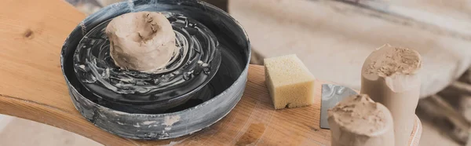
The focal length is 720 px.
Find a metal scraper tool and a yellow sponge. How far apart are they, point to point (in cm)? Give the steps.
Metal scraper tool: at (332, 100), depth ≈ 110.4 cm
Yellow sponge: at (289, 82), depth ≈ 106.8 cm
Gap across the image ≈ 7.4 cm
Depth gap = 110.4 - 106.8 = 3.6 cm
Straight-line distance = sqrt(gap across the image^2 + depth gap^2) = sqrt(7.4^2 + 3.6^2) = 8.2 cm
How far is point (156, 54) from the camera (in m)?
1.071
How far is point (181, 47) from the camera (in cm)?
113.7
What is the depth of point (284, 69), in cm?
109.0
